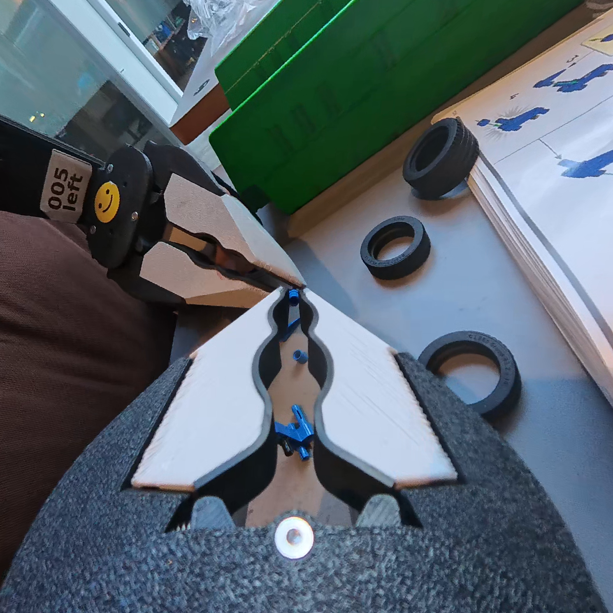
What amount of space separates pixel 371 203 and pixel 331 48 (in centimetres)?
10.5

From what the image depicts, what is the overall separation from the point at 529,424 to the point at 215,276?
157mm

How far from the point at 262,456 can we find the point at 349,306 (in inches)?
6.52

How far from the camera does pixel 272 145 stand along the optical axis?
278mm

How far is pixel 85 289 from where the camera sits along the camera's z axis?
27.8 centimetres

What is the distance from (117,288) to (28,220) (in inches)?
3.31

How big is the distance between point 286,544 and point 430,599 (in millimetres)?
21

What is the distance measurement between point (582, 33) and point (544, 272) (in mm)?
197

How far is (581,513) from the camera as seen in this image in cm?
11.5

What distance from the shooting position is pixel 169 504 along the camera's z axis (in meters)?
0.057

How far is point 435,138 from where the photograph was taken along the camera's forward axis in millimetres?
229

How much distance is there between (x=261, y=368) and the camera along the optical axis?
95 millimetres

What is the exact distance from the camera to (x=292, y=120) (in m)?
0.267

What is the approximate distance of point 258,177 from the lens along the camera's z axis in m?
0.297

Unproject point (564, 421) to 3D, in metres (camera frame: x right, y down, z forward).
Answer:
(0.101, 0.045, 0.131)

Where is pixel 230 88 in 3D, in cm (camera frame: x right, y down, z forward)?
(-9.4, -26.1, 41.4)

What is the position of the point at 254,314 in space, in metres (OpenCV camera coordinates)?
(-0.018, 0.003, 0.114)

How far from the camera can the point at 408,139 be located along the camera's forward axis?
0.289 m
